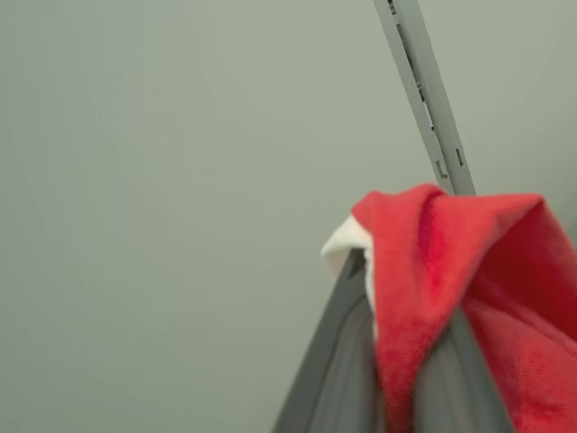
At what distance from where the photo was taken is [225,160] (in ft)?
1.774

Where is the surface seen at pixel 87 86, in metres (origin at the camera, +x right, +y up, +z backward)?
(-0.210, 0.139, -0.470)

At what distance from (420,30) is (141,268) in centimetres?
54.8

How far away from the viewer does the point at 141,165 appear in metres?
0.504

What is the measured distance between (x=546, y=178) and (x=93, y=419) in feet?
3.006

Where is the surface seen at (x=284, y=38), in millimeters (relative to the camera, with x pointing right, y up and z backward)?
(-6, 242, -547)

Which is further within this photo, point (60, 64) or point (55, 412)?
point (55, 412)

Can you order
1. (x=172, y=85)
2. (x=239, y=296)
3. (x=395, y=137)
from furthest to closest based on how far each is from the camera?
(x=395, y=137) > (x=239, y=296) > (x=172, y=85)

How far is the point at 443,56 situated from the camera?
655 millimetres

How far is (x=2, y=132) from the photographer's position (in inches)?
17.62

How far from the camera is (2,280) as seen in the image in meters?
0.469

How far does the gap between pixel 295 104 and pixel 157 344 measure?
356 mm

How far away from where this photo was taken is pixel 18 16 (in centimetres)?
43.6

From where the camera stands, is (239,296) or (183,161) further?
(239,296)

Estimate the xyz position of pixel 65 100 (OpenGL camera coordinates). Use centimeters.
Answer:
(-22.8, 12.2, -46.4)

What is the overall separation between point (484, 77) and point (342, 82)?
1.032 ft

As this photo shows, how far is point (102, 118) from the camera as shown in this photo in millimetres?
481

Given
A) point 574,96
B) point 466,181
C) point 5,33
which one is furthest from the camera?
point 574,96

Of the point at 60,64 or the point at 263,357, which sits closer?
the point at 60,64

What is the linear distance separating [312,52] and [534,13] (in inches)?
20.80

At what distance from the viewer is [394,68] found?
62.9 centimetres

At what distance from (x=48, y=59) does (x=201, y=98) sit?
5.98 inches

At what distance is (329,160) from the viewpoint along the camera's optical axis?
0.603 m
